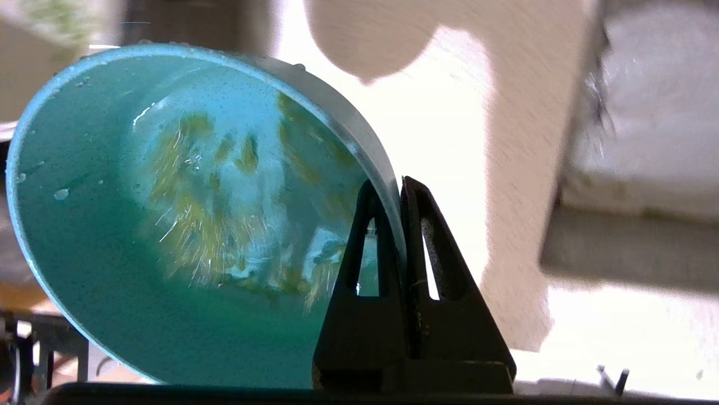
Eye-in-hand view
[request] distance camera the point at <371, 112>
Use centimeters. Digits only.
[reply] 35.5
